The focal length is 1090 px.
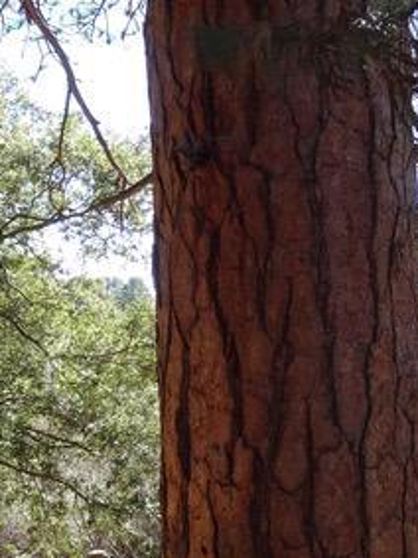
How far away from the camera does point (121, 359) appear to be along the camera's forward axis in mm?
13132

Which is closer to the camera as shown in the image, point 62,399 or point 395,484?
point 395,484

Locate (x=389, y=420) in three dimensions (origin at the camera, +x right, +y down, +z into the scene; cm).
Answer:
(76, 59, 451)

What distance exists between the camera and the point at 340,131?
467 centimetres

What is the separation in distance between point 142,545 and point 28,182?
178 inches

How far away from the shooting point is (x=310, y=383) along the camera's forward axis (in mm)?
4437

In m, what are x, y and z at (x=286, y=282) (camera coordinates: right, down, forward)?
(0.32, 0.02, 4.52)

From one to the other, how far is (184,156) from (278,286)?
0.71 m

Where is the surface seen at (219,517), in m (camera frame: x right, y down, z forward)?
(0.04, 0.99, 4.46)

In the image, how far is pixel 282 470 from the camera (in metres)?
4.39

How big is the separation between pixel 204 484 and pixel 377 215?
1.36 m

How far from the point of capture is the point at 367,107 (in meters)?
4.75

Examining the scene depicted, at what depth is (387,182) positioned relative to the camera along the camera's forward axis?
4.74 m

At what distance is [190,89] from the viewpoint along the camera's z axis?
4817mm

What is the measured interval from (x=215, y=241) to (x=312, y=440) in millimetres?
936

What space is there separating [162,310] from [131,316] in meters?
9.23

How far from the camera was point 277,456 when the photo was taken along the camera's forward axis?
4400 mm

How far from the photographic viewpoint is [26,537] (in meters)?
14.4

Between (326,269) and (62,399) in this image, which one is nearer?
(326,269)

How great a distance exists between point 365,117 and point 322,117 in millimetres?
212

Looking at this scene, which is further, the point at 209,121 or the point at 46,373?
the point at 46,373
